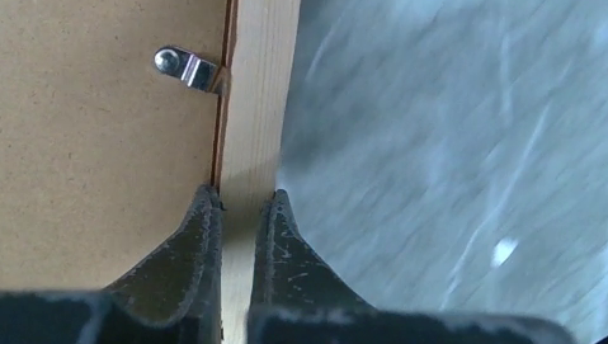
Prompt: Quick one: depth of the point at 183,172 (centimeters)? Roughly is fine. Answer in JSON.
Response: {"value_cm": 16}

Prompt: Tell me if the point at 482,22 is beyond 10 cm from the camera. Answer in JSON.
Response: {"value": true}

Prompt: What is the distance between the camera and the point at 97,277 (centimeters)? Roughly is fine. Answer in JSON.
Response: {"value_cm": 16}

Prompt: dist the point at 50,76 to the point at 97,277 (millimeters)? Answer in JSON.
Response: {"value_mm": 62}

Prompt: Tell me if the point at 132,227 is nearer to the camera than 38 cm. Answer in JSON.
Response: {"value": true}

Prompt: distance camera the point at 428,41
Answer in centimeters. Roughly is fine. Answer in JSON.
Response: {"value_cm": 16}

